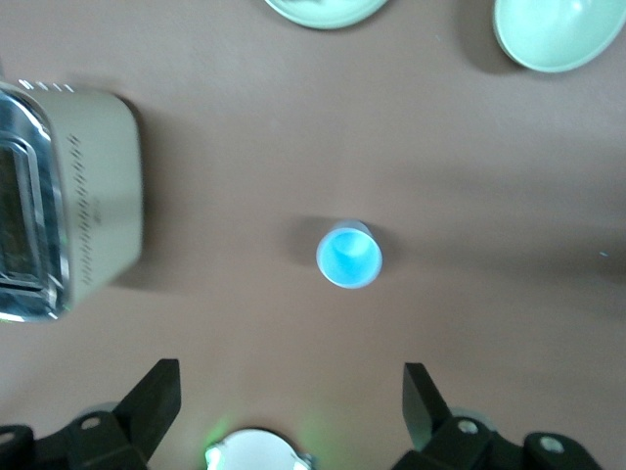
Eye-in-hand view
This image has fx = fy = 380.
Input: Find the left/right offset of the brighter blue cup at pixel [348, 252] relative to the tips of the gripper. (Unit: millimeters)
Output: right 56 millimeters
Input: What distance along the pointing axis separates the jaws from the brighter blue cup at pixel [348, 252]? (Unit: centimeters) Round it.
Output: 38 centimeters
